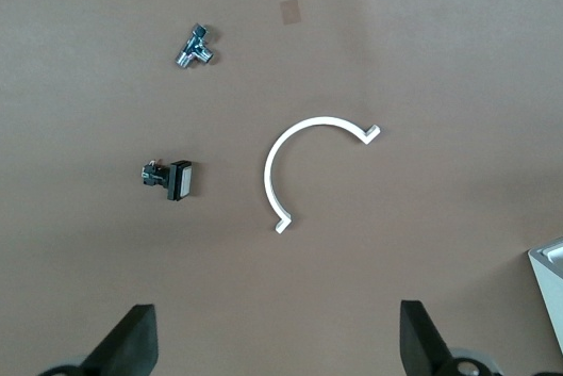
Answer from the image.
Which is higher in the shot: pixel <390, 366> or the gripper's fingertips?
In the shot, the gripper's fingertips appear higher than pixel <390, 366>.

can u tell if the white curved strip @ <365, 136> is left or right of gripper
The white curved strip @ <365, 136>? right.

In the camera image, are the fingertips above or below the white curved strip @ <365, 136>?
The fingertips appear below the white curved strip @ <365, 136> in the camera image.

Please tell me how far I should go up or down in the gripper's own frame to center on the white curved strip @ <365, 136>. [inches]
Move 2.0 in up.

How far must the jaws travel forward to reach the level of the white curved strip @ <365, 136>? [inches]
Estimated 15.8 in.

